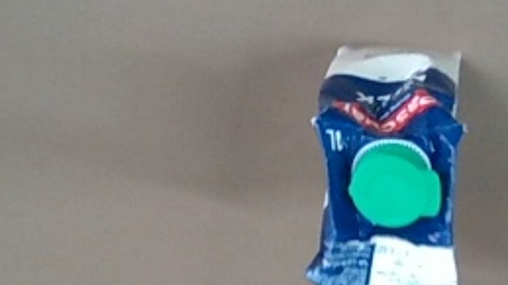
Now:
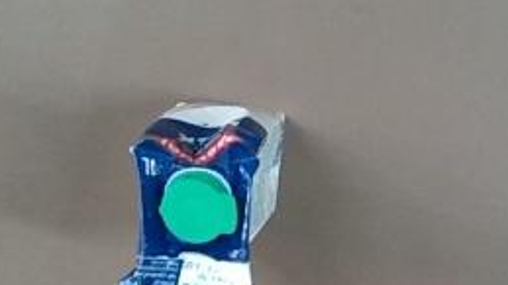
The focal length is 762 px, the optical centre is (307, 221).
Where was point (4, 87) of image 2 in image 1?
[155, 43]
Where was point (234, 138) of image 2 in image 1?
[429, 100]
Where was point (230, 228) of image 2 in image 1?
[433, 210]
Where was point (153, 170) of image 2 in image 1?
[340, 143]
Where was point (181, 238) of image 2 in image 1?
[373, 221]
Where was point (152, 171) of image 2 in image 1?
[338, 145]
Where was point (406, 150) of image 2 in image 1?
out of view
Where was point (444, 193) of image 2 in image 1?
out of view
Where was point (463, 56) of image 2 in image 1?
out of view
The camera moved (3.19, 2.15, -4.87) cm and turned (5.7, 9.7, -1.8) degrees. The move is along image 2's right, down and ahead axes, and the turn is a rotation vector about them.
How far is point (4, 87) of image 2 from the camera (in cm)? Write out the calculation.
Match in image 1: (155, 43)
Lens distortion: small
Corrected for the turn = (155, 43) rotated by (-5.7, -9.7, 1.8) degrees = (24, 108)
Parallax in y = 108 - 87 = 21 px
Pixels from centre = 108 - 221 = -113 px
Depth = (focal length * move down - pixels from centre * move ahead) / parallax = (762 * 2.15 - (-113) * (-4.87)) / 21 = (1638.3 - 550.31) / 21 = 1087.99 / 21 = 51.8 cm
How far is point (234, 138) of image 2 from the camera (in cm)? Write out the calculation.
Match in image 1: (429, 100)
Lens distortion: small
Corrected for the turn = (429, 100) rotated by (-5.7, -9.7, 1.8) degrees = (301, 180)
Parallax in x = 301 - 234 = 67 px
Pixels from centre = 301 - 307 = -6 px
Depth = (focal length * move right - pixels from centre * move ahead) / parallax = (762 * 3.19 - (-6) * (-4.87)) / 67 = (2430.78 - 29.22) / 67 = 2401.56 / 67 = 35.8 cm
